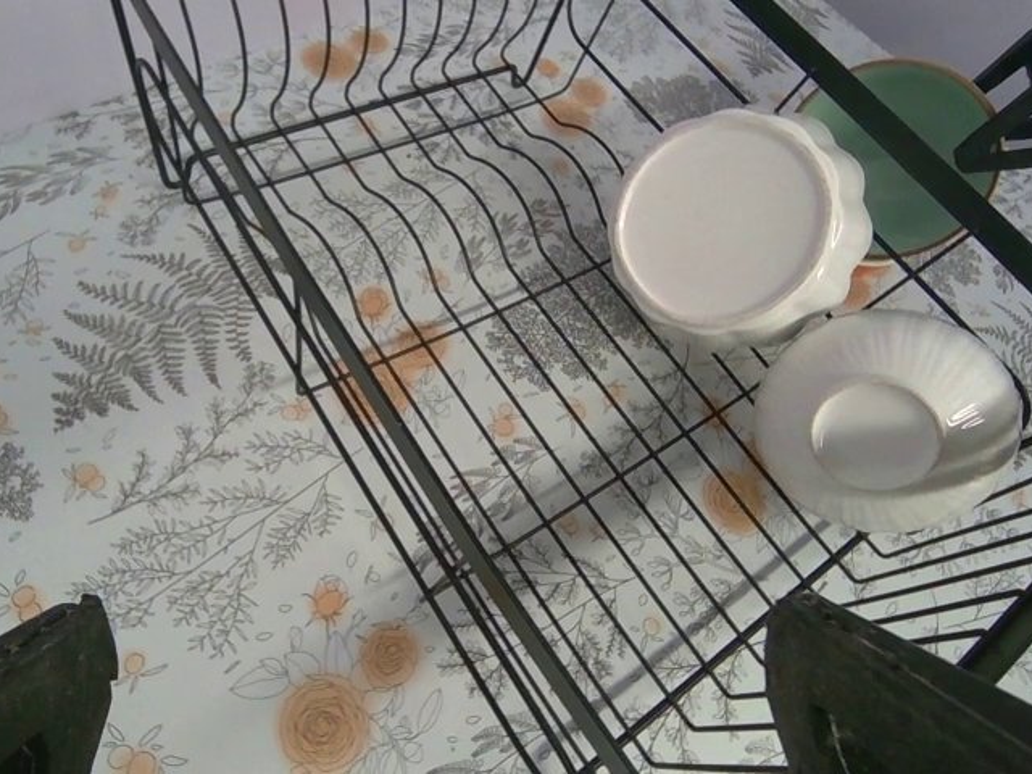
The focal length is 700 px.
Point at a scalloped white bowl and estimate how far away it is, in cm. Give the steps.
Location: (739, 241)
Opposite edges: (725, 110), (754, 343)
Size in pixels = sqrt((754 - 725)^2 + (343 - 110)^2) = 235 px
Actual size ≈ 12.4 cm
Depth = focal length * actual size / size in pixels = 700 * 12.4 / 235 = 36.9 cm
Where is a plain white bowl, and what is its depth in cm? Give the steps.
Location: (887, 399)
Opposite edges: (888, 310), (888, 531)
Size in pixels = 531 - 310 = 221 px
Actual size ≈ 10.9 cm
Depth = focal length * actual size / size in pixels = 700 * 10.9 / 221 = 34.5 cm
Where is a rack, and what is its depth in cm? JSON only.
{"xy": [392, 157], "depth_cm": 47.7}
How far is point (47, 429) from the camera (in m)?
0.35
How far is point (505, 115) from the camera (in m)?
0.52
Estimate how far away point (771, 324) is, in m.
0.37
